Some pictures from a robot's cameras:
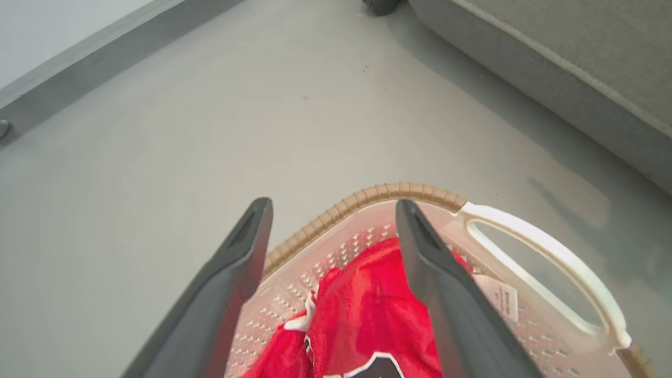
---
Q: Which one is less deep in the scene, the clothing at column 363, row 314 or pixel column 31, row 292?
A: the clothing at column 363, row 314
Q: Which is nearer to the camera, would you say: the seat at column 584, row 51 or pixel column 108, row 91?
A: the seat at column 584, row 51
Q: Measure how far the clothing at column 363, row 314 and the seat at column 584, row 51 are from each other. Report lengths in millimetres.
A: 302 mm
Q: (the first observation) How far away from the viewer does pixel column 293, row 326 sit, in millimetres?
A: 251 mm
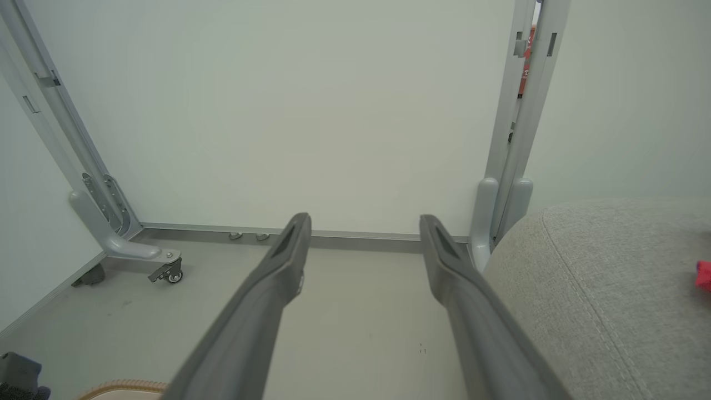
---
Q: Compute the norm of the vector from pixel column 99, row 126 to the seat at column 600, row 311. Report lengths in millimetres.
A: 921 mm
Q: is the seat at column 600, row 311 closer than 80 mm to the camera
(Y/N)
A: N
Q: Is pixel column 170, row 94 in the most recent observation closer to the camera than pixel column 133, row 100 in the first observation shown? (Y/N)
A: N
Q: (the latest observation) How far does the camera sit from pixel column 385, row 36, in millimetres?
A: 449 mm
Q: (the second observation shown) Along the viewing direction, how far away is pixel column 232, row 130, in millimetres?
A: 574 mm
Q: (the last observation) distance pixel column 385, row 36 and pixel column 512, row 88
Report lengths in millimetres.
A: 235 mm
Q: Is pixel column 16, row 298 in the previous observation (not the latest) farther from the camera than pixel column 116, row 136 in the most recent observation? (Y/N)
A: N
